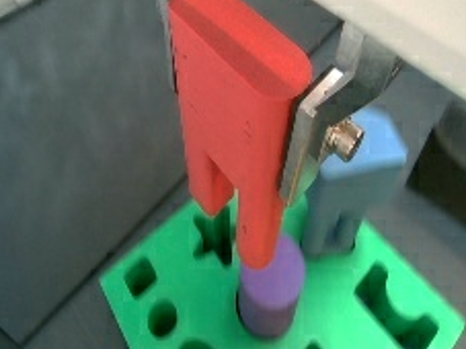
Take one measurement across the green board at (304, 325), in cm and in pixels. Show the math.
Real span ≈ 29.1 cm
Edge pixels: (120, 325), (462, 325)
Apparent span = 462 − 120 = 342 px
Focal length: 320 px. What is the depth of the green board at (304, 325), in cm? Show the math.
Depth = focal length × real span / apparent span = 320 × 29.1 / 342 = 27.2 cm
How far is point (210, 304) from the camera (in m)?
0.286
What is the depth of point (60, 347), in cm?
32.5
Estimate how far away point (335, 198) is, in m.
0.238
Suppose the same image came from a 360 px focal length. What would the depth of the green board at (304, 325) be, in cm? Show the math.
Depth = focal length × real span / apparent span = 360 × 29.1 / 342 = 30.6 cm
